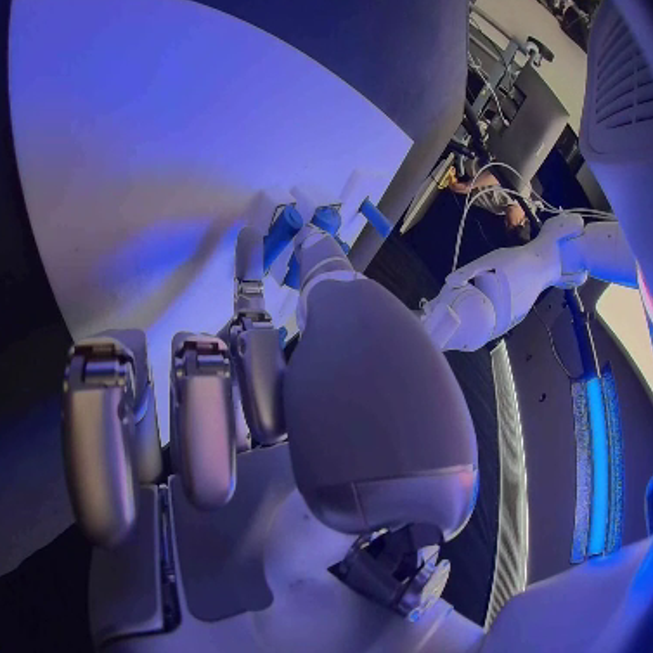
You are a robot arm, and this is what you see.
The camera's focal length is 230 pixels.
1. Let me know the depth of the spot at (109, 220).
Measured from the camera, the spot at (109, 220) is 5.6 cm away.
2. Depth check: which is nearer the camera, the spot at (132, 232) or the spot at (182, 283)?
Comparing how far the spot at (132, 232) and the spot at (182, 283) are from the camera, the nearer is the spot at (132, 232).
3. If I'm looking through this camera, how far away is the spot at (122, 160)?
The distance between the lens and the spot at (122, 160) is 4.8 cm.
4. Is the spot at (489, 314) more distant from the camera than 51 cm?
No
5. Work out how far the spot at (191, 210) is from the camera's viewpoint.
Measured from the camera, the spot at (191, 210) is 8.8 cm away.
